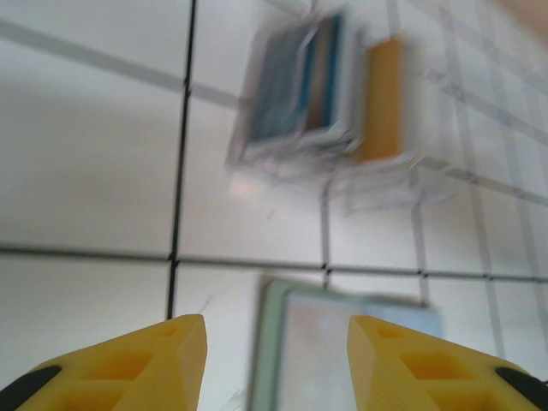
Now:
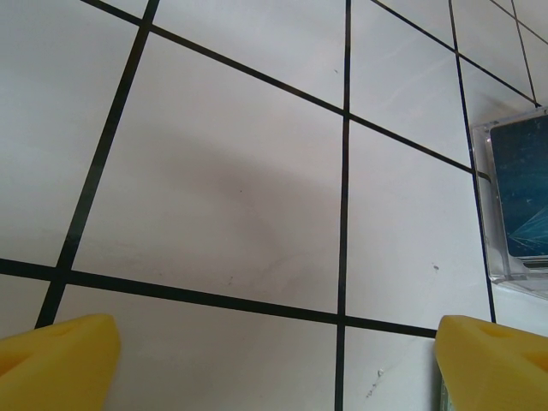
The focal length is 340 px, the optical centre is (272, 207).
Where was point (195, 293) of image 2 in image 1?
[33, 249]
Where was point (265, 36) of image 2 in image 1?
[99, 20]
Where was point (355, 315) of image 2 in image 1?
[189, 252]
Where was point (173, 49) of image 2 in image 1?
out of view
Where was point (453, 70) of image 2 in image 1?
hidden
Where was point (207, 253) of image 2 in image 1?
[43, 217]
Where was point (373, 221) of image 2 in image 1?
[210, 179]
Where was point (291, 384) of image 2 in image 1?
[125, 311]
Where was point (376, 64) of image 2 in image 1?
[223, 37]
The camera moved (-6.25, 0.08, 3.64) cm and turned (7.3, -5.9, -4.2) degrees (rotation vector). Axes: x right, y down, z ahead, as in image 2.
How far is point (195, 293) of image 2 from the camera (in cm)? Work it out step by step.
Same point in image 1: (33, 249)
Lens distortion: small
Without the rotation = (33, 249) rotated by (-7.3, 5.9, 4.2) degrees = (74, 274)
Shift in x = 74 - 195 = -121 px
Pixels from centre = 74 - 272 = -198 px
Depth = (focal length * move right - pixels from centre * move ahead) / shift = (340 * (-6.25) - (-198) * 3.64) / (-121) = (-2125 - (-720.72)) / (-121) = -1404.28 / (-121) = 11.6 cm
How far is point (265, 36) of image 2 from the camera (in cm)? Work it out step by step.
Same point in image 1: (99, 20)
Lens distortion: small
Without the rotation = (99, 20) rotated by (-7.3, 5.9, 4.2) degrees = (161, 70)
Shift in x = 161 - 265 = -104 px
Pixels from centre = 161 - 272 = -111 px
Depth = (focal length * move right - pixels from centre * move ahead) / shift = (340 * (-6.25) - (-111) * 3.64) / (-104) = (-2125 - (-404.04)) / (-104) = -1720.96 / (-104) = 16.5 cm
